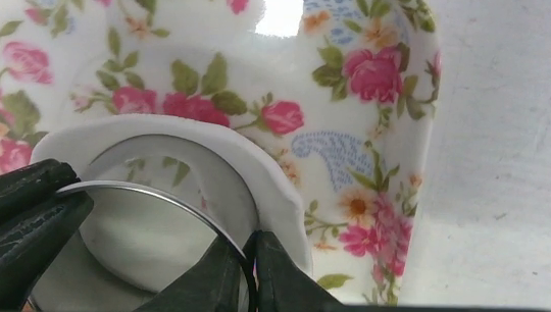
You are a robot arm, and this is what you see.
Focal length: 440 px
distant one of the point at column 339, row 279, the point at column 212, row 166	point at column 339, row 279
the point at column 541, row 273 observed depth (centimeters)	15.5
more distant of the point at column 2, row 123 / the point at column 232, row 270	point at column 2, row 123
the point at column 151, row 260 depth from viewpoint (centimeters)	15.7
